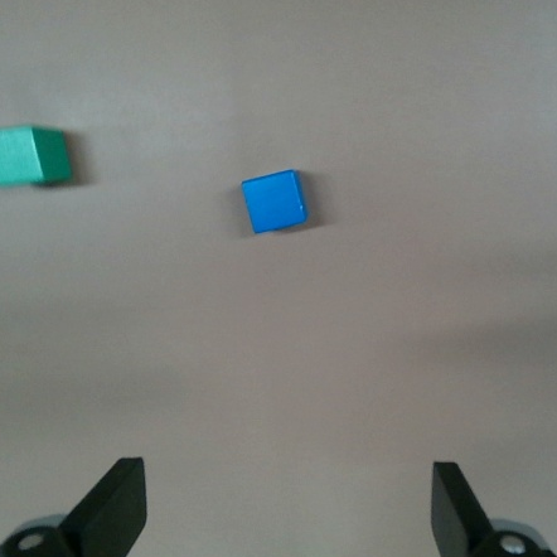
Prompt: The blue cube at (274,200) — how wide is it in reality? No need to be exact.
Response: 6 centimetres

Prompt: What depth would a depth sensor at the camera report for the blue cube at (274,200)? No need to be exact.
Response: 45 centimetres

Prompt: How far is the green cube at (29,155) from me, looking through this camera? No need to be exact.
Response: 44 centimetres

